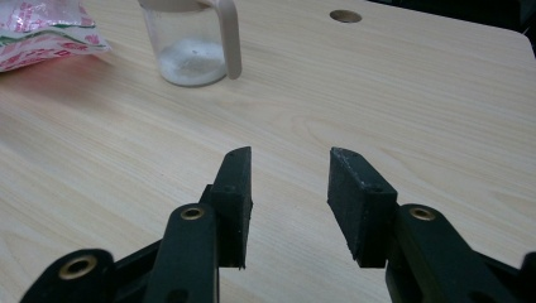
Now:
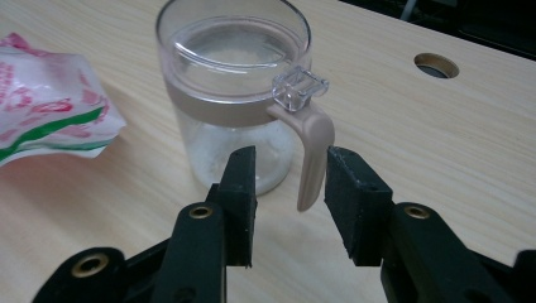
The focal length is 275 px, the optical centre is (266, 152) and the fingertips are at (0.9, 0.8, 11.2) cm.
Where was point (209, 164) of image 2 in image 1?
[173, 70]
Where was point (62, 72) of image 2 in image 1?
[65, 2]
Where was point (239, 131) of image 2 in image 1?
[184, 18]
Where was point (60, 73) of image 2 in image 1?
[63, 2]
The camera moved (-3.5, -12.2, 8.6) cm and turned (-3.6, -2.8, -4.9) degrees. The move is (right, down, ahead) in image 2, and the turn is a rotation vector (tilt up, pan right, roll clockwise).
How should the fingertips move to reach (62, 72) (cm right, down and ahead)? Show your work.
In image 1: (65, 2)
Lens distortion: small
Without the rotation = (65, 2) rotated by (3.6, 2.8, 4.9) degrees = (92, -32)
Shift in y = -32 - 72 = -104 px
Pixels from centre = -32 - 152 = -184 px
Depth = (focal length * move down - pixels from centre * move ahead) / shift = (275 * (-12.2) - (-184) * 8.6) / (-104) = (-3355 - (-1582.4)) / (-104) = -1772.6 / (-104) = 17.0 cm
Right of the camera = (x - centre x) * depth / focal length = (62 - 266) * 17.0 / 275 = -12.6 cm
Down from the camera = (y - centre y) * depth / focal length = (72 - 152) * 17.0 / 275 = -4.9 cm
From the fingertips = (right, down, depth) - fingertips = (-12.6, -4.9, 17.0) - (0.9, 0.8, 11.2) = (-13.5, -5.7, 5.8) cm
Between the fingers? no
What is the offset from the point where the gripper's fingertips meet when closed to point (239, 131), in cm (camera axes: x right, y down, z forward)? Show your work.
In image 1: (184, 18)
Lens distortion: small
Without the rotation = (184, 18) rotated by (3.6, 2.8, 4.9) degrees = (209, -8)
Shift in y = -8 - 131 = -139 px
Pixels from centre = -8 - 152 = -160 px
Depth = (focal length * move down - pixels from centre * move ahead) / shift = (275 * (-12.2) - (-160) * 8.6) / (-139) = (-3355 - (-1376)) / (-139) = -1979 / (-139) = 14.2 cm
Right of the camera = (x - centre x) * depth / focal length = (239 - 266) * 14.2 / 275 = -1.4 cm
Down from the camera = (y - centre y) * depth / focal length = (131 - 152) * 14.2 / 275 = -1.1 cm
From the fingertips = (right, down, depth) - fingertips = (-1.4, -1.1, 14.2) - (0.9, 0.8, 11.2) = (-2.3, -1.9, 3.0) cm
Between the fingers? no
